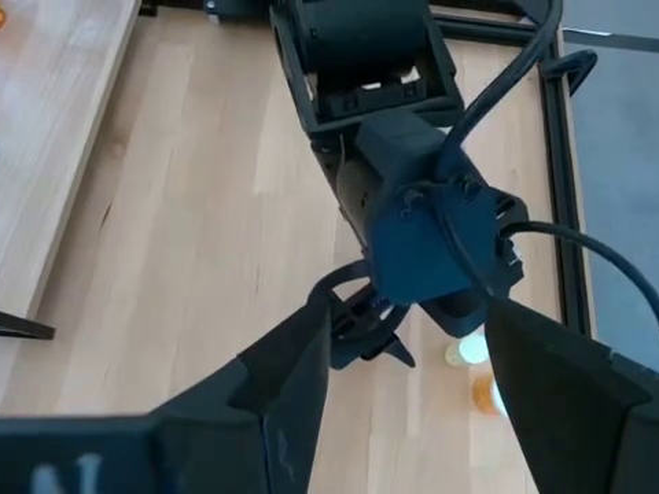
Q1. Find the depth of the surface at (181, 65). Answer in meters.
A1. Roughly 0.546m.

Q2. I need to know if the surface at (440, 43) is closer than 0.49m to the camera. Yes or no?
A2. yes

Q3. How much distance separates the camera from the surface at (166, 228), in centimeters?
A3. It's 47.7cm away.

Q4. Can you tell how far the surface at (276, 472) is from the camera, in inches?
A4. 2.6in or so.

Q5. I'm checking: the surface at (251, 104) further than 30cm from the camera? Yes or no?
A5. yes

